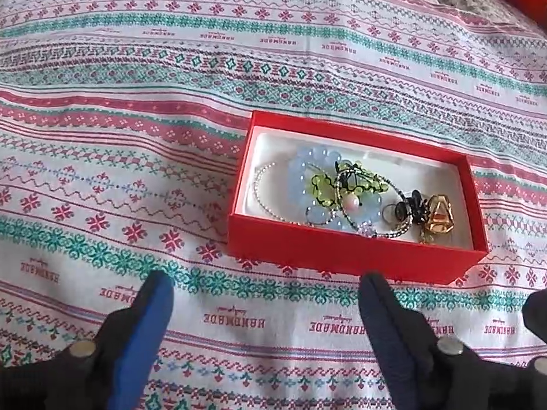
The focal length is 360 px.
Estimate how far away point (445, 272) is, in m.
0.234
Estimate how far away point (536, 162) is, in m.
0.342
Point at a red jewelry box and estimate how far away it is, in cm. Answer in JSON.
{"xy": [254, 237], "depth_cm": 22.5}
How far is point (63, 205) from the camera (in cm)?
23.6
